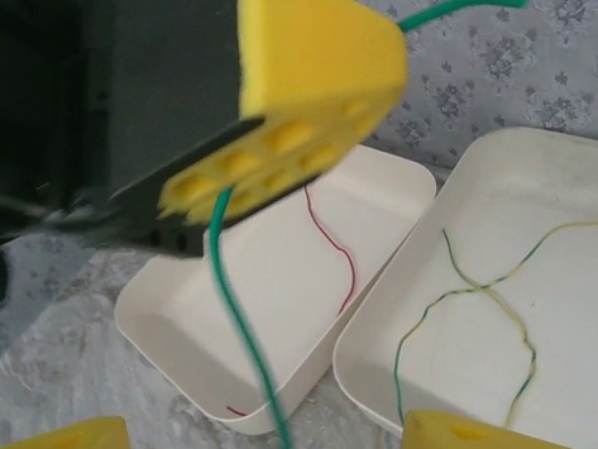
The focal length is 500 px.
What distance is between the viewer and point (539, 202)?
0.594 m

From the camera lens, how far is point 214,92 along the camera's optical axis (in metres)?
0.098

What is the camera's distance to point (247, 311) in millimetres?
612

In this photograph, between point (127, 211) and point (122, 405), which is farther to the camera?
point (122, 405)

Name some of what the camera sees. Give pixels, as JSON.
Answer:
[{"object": "thin red cable", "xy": [333, 242]}, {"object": "green cable", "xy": [247, 338]}, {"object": "looping green-and-olive cable", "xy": [487, 290]}]

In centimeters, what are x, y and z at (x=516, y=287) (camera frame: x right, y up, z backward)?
(22.8, -6.7, -53.5)

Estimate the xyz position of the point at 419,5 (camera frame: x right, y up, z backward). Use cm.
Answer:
(12.4, 22.7, -53.4)

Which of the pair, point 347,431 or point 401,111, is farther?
point 401,111

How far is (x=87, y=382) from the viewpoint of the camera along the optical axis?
614 mm

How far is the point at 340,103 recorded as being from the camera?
10.4 centimetres

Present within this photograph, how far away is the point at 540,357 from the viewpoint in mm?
483

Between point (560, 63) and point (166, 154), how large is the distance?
50.8cm

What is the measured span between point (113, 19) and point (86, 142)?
28mm

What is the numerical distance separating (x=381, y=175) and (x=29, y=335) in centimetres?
55.7

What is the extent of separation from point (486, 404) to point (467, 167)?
25.8 cm

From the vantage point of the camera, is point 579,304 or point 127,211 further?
point 579,304

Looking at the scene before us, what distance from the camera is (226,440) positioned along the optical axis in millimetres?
516

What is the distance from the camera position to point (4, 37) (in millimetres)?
104
